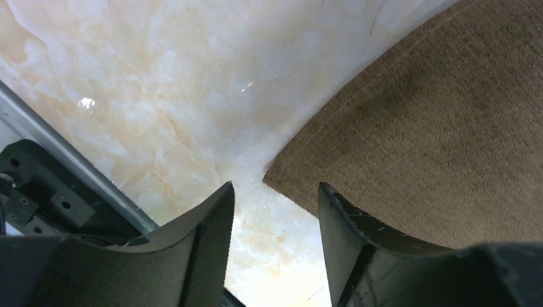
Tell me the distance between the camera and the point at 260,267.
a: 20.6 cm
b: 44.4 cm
a
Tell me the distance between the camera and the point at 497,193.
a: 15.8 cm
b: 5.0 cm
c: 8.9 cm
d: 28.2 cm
a
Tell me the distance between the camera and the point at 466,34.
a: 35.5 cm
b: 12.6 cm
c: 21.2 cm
b
